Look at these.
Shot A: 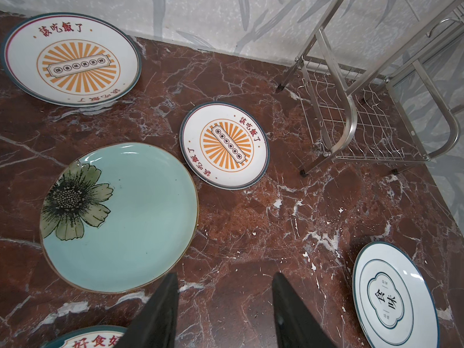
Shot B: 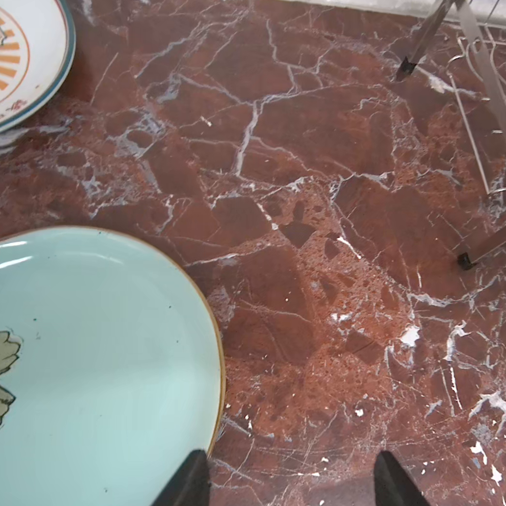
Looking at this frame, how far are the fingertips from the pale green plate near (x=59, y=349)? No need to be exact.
19 centimeters
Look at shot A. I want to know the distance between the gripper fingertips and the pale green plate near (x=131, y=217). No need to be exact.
24 centimeters
